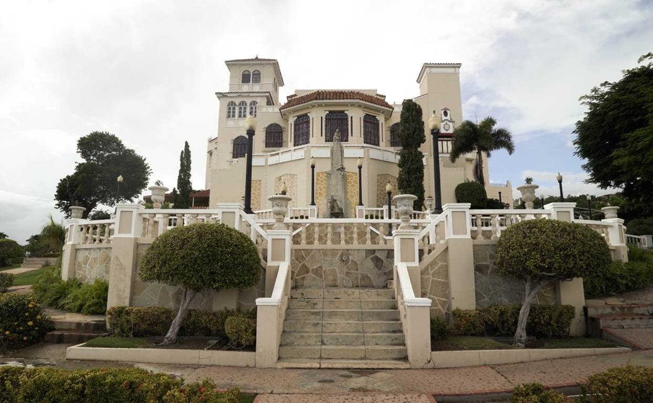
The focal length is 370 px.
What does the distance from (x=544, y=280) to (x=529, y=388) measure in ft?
13.9

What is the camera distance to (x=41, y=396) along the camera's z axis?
4859 mm

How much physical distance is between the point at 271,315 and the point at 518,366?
479 centimetres

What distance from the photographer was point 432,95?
33.5 meters

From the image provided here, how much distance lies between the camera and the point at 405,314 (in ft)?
25.1

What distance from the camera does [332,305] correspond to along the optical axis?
8.75 m

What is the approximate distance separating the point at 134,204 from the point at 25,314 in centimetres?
332

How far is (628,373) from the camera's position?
459 centimetres

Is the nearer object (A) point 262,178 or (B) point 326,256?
(B) point 326,256

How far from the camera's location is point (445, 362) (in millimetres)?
7020

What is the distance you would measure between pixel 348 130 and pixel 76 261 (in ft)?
70.5

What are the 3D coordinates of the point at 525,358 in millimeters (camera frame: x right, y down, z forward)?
(3875, 3056, 7254)

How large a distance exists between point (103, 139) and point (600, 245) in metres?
49.9

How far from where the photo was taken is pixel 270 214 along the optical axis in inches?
742

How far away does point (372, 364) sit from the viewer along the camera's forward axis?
7.00 meters

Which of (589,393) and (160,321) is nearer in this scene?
(589,393)

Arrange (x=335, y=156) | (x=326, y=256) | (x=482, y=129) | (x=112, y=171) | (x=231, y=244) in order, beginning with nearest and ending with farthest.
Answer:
(x=231, y=244), (x=326, y=256), (x=335, y=156), (x=482, y=129), (x=112, y=171)

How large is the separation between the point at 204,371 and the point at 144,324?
251cm

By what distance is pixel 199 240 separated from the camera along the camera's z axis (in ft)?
25.7

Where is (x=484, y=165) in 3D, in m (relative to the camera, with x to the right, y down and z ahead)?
(14.75, -3.41, 34.78)

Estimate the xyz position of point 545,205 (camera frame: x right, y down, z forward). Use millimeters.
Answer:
(5732, 117, 9727)

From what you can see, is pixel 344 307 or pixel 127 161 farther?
pixel 127 161

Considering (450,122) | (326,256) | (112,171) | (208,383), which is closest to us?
(208,383)
